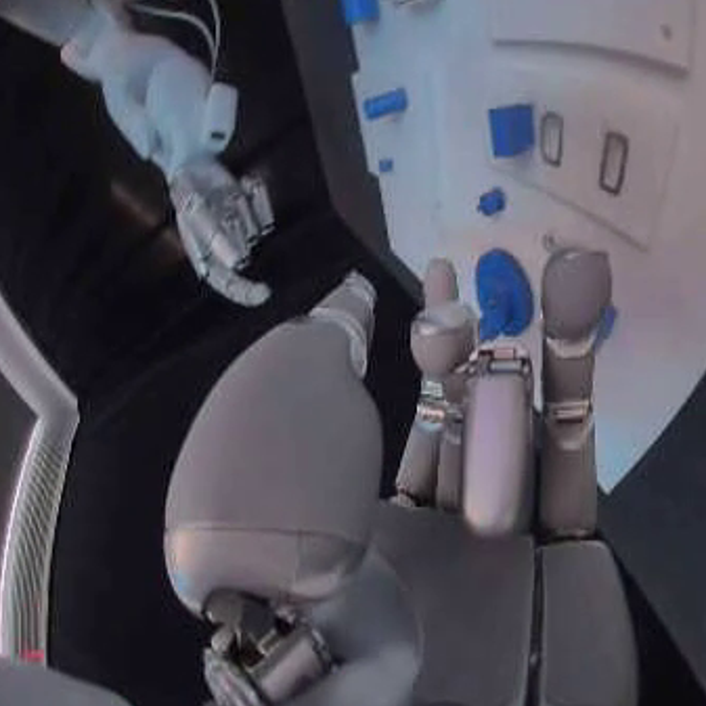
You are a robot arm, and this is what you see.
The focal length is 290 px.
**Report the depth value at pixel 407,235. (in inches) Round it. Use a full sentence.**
Seen from the camera, pixel 407,235 lies at a depth of 14in.

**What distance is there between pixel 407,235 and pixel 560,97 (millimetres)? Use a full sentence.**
Pixel 407,235 and pixel 560,97 sit about 263mm from each other.

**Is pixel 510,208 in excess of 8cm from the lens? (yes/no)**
yes

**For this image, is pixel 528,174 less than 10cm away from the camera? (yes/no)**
no

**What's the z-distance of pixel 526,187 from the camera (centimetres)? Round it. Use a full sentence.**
The depth of pixel 526,187 is 15cm.

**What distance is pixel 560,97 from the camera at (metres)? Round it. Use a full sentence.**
Relative to the camera, pixel 560,97 sits at a depth of 0.09m.

